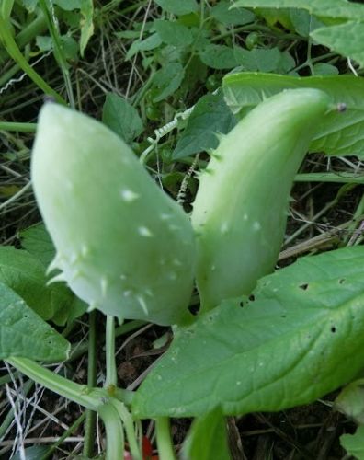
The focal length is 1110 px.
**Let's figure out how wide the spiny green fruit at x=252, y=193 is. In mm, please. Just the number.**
23

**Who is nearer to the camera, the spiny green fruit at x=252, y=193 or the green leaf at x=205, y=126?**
spiny green fruit

